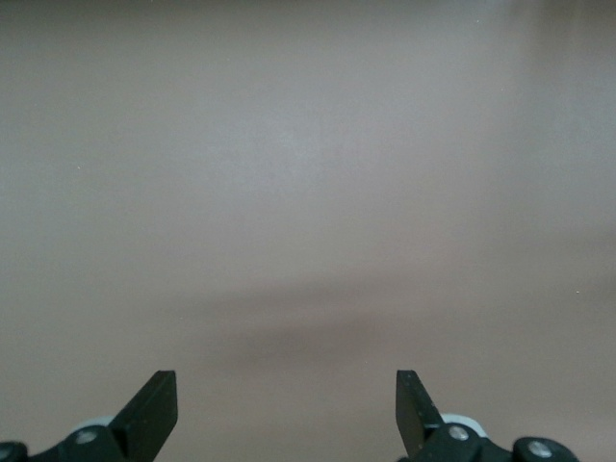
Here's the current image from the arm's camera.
> How much distance separates the camera from the spot at pixel (423, 89) in millimetres?
Looks like 593 mm.
> Estimate the real-world distance between the spot at pixel (392, 111) and the spot at pixel (89, 56). [millimetres]
It comes to 475 mm.
> Estimate the camera's range to the spot at pixel (253, 322). [millimetres]
Roughly 615 mm from the viewpoint.
> Tell me how far into the scene the spot at pixel (187, 238) sits, measured from the camera. [millimetres]
597 mm.
